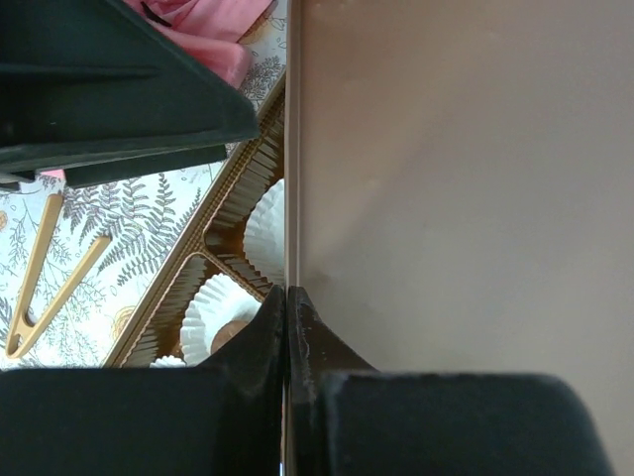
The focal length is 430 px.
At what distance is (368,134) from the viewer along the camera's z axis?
0.599 feet

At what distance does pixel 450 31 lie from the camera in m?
0.20

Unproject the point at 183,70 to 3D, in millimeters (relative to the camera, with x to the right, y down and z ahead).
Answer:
(-43, -53, 135)

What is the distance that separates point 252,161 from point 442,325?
0.460 ft

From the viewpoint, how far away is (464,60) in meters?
0.20

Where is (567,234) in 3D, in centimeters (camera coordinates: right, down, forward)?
(9.6, -0.1, 17.0)

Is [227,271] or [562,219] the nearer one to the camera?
[562,219]

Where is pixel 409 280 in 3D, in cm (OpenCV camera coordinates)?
(3.4, 1.6, 16.3)

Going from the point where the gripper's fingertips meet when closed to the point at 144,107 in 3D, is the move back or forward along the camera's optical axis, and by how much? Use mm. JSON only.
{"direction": "back", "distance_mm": 18}

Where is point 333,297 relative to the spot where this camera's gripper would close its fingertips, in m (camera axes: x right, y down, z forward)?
(0.016, 0.002, 0.006)

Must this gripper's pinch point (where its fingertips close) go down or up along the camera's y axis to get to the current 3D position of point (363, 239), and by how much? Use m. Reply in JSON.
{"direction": "up", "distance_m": 0.019}

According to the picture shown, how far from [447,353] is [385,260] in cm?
4.1

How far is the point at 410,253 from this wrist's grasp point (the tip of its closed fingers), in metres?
0.05

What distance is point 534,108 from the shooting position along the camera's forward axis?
7.52 inches

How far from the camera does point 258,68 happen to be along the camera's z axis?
11.58 inches

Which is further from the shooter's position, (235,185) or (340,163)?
(235,185)

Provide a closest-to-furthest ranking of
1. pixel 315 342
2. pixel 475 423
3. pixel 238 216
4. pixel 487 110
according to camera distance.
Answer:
pixel 475 423 → pixel 315 342 → pixel 487 110 → pixel 238 216

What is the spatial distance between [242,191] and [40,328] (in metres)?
0.22

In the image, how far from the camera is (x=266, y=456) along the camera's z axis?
60 millimetres

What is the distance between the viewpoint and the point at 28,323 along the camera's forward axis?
0.34 meters

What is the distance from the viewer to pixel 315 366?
0.255 feet

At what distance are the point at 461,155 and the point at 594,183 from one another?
53 millimetres

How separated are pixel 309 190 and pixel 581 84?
0.430 feet

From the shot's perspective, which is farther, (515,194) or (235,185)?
(235,185)

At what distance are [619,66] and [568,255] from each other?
9.4 cm

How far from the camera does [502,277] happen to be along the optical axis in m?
0.17

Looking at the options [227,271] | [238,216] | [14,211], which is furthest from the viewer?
[14,211]
